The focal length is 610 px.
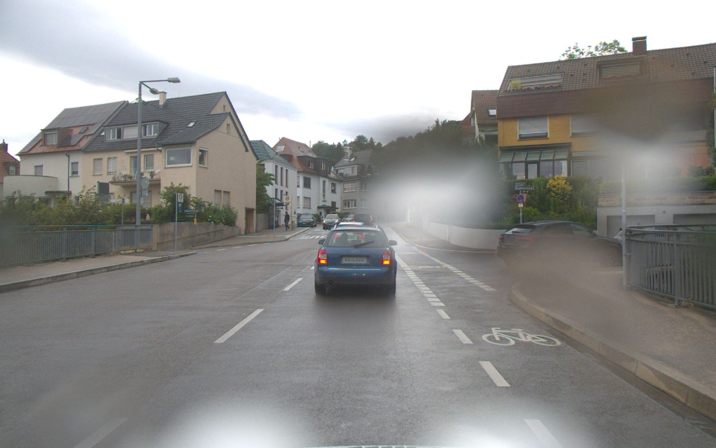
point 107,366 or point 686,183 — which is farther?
point 686,183

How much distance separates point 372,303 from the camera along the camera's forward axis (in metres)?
11.7

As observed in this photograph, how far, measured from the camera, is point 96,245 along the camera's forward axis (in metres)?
23.9

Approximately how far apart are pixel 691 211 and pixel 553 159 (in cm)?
899

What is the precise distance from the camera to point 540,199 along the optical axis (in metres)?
35.5

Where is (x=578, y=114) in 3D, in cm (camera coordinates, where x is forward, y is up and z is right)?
(3879, 667, 1407)

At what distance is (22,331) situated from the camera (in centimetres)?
915

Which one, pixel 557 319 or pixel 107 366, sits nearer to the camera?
pixel 107 366

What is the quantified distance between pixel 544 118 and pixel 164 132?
103 ft

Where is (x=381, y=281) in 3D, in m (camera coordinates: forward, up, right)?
(11.88, -1.07, 0.45)

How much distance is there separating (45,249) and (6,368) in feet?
49.9

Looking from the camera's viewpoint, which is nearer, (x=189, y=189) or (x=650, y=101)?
(x=650, y=101)

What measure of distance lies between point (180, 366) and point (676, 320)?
678 cm

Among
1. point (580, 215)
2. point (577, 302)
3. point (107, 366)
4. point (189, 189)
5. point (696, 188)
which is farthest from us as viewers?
point (189, 189)

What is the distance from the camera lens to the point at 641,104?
3707 cm

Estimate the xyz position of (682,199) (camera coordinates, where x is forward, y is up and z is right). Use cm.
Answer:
(3100, 118, 1658)

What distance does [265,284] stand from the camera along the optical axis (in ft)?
50.4

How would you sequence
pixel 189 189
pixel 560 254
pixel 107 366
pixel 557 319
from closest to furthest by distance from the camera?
pixel 107 366 < pixel 557 319 < pixel 560 254 < pixel 189 189

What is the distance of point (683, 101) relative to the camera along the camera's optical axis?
36.1m

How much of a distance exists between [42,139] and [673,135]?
52.9m

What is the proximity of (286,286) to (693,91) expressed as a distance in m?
31.6

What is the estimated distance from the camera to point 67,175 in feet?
181

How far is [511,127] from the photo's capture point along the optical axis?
40.4 meters
